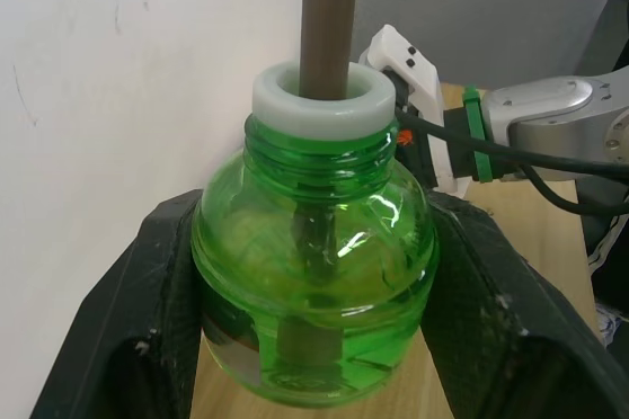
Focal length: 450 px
To pick up the green bottle, how wide is it across? Give it in inches.
1.6 in
Report the longest visible dimension of the green bottle. Give it in inches.
2.3 in
If you measured straight from the green bottle @ (315, 238) to the white ribbed cap @ (352, 118) with a ruler, what would you get? Give it in inches.
0.7 in
Need depth of the green bottle from the camera. Give it in inches.
2.6 in
How far is the white ribbed cap from where the picture was taken? Give it in inches.
2.4 in
